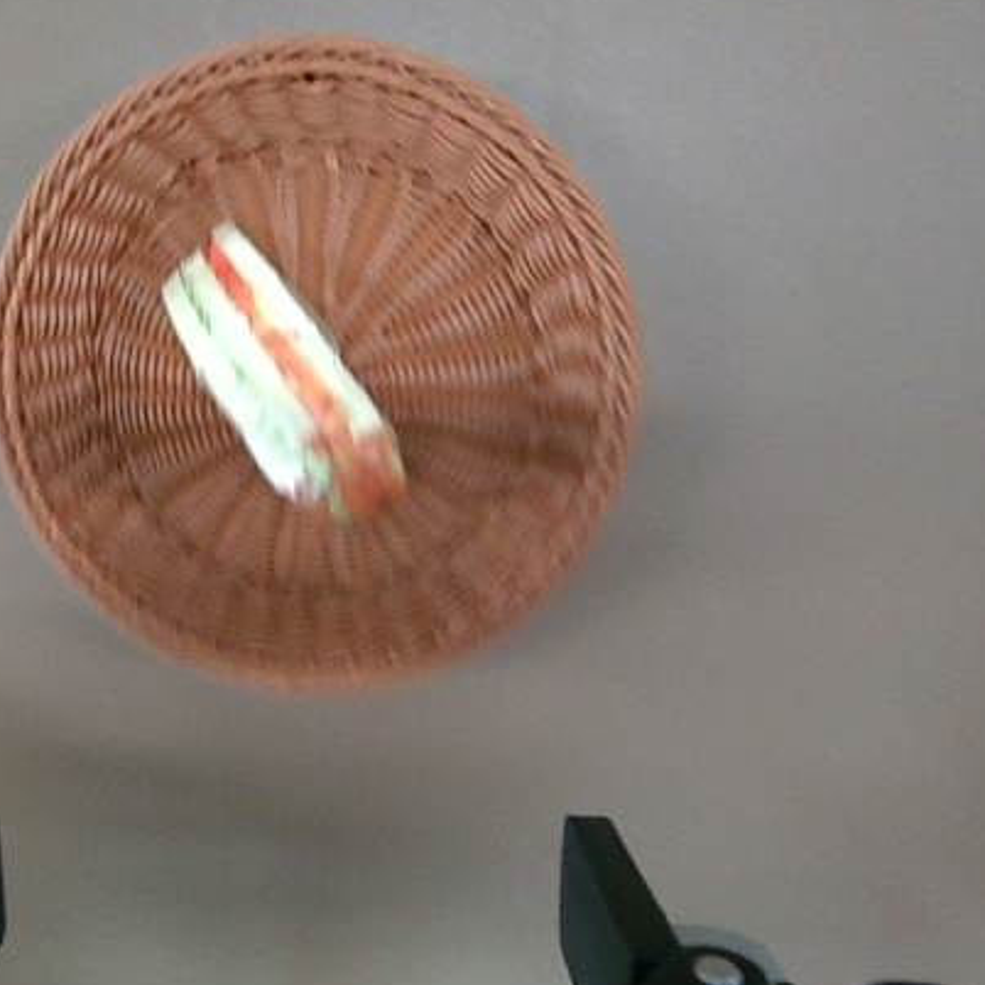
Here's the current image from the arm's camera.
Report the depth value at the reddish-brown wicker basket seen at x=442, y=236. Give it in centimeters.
44.4 cm

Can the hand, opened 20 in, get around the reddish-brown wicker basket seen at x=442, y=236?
yes

